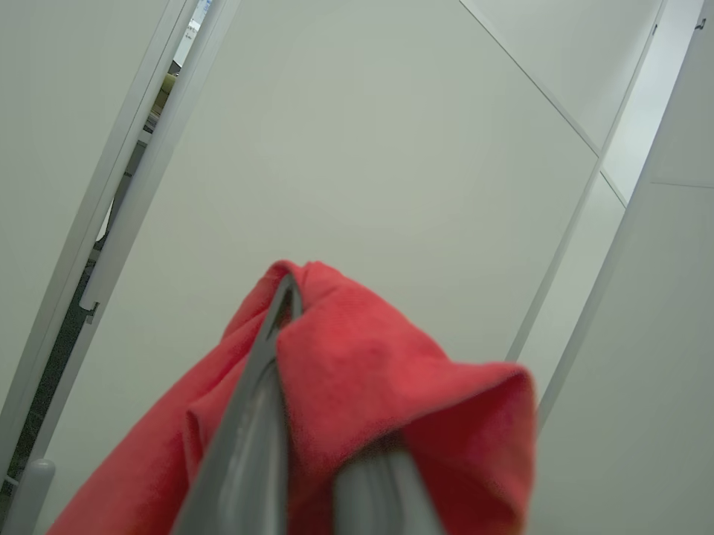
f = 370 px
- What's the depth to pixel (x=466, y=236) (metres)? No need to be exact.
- 0.94 m.
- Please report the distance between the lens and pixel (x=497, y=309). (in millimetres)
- 1122 mm or so.
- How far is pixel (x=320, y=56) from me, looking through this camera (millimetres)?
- Its depth is about 586 mm.
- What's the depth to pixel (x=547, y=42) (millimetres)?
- Somewhere near 856 mm.
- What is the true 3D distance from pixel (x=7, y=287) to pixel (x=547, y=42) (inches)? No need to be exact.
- Straight line: 45 in.
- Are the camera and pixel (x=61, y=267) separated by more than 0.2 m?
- yes
